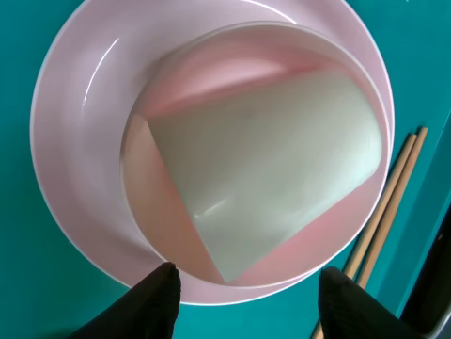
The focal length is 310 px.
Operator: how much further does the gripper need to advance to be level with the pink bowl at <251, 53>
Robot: Approx. 8 centimeters.
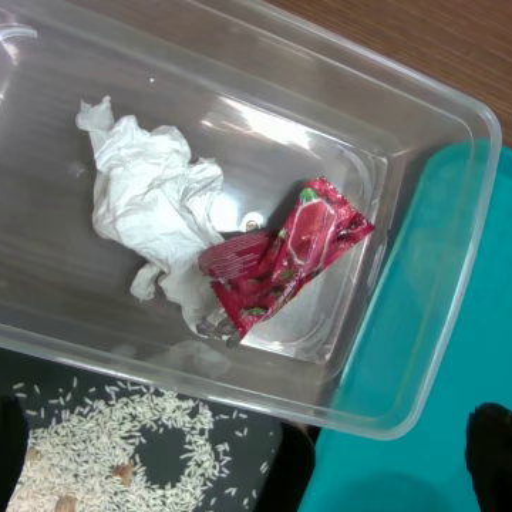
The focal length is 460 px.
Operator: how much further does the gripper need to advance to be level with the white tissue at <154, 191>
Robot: Approx. 18 centimeters.
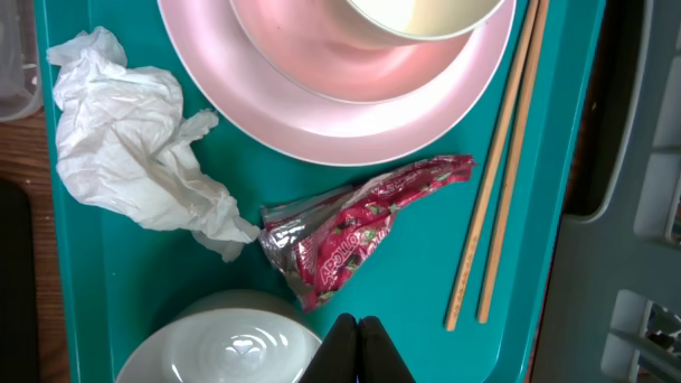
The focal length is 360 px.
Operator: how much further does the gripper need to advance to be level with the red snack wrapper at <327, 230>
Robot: Approx. 9 centimeters.
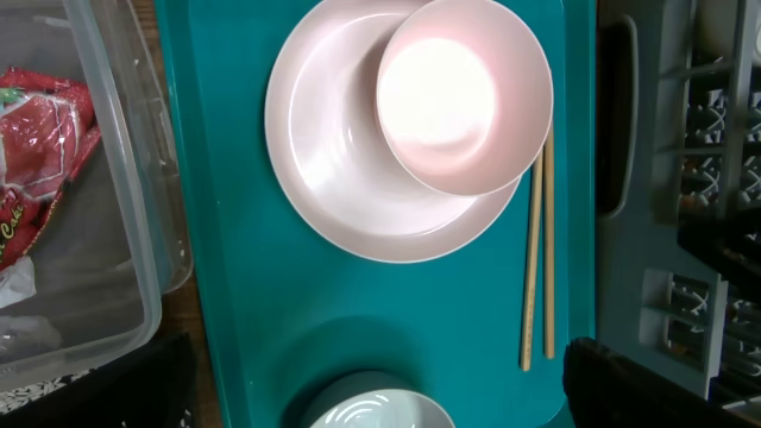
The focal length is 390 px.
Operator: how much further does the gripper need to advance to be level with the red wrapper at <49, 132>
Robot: Approx. 13 centimeters.
